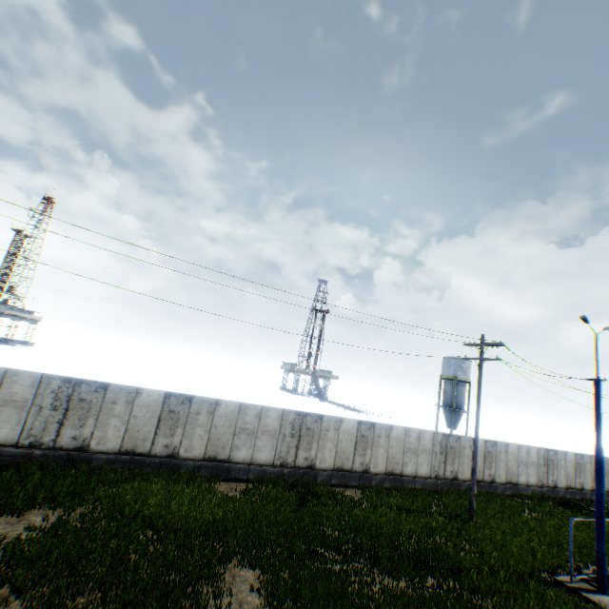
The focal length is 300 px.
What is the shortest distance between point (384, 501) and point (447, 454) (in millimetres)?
7598

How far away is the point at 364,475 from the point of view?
18.1m

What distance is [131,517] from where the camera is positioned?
10.1 metres

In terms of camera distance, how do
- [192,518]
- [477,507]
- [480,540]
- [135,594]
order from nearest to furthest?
[135,594] < [192,518] < [480,540] < [477,507]

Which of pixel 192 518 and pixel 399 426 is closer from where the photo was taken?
pixel 192 518

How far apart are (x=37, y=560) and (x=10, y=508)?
10.8ft

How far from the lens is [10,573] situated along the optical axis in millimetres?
7238

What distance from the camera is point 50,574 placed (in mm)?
7105

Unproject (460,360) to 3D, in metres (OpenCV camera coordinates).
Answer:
(23.76, 8.50, 46.50)

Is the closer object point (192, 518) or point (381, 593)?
point (381, 593)

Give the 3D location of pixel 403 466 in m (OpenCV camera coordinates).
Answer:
(6.31, 10.29, 19.31)

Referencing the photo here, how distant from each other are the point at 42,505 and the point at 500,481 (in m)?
26.8

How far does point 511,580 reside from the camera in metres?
10.4

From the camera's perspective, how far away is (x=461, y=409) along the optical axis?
45438 mm

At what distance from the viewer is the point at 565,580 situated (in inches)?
455

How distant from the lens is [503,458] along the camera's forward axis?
22.8m

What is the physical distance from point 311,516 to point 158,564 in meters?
6.79

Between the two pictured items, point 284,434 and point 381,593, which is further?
point 284,434

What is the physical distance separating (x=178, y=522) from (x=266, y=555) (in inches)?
124

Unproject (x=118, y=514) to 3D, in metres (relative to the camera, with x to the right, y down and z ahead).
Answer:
(-6.43, 7.25, 10.52)

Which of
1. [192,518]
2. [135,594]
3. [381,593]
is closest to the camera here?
[135,594]

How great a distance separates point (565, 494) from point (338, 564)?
26.1 m

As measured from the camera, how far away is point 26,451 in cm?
1237
